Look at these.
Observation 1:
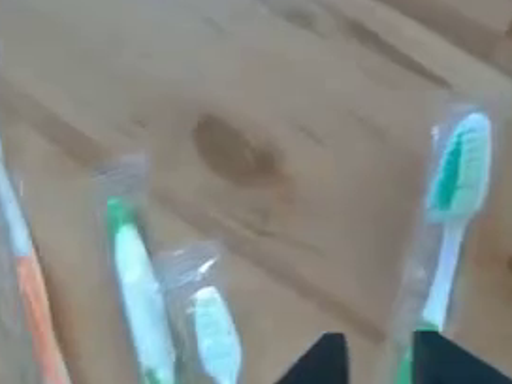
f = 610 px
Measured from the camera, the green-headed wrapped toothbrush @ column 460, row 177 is 18 centimeters away.
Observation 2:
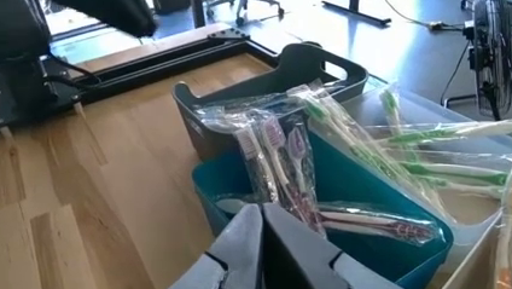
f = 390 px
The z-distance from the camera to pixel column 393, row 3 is 342 centimeters.
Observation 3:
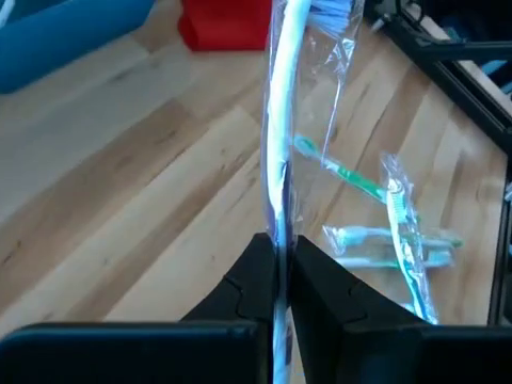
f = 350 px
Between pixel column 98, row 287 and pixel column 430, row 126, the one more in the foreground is pixel column 98, row 287.
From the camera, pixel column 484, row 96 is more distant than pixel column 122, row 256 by 35 centimeters.
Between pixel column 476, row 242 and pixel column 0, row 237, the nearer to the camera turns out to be pixel column 0, row 237.
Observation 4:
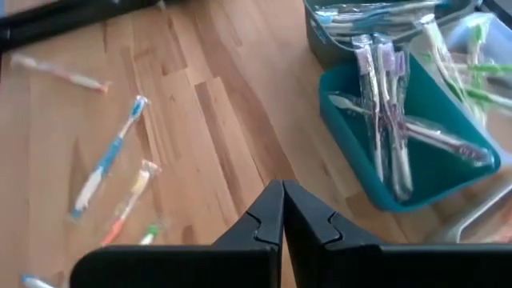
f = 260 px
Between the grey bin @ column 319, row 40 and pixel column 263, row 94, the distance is 11 centimeters.
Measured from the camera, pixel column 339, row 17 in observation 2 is 330 centimeters away.
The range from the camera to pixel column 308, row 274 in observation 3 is 8 centimeters.
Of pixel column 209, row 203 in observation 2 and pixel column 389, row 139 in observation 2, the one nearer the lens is pixel column 209, row 203 in observation 2.
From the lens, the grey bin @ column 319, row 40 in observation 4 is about 37 centimeters away.
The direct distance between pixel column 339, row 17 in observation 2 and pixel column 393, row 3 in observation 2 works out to 52 centimeters.
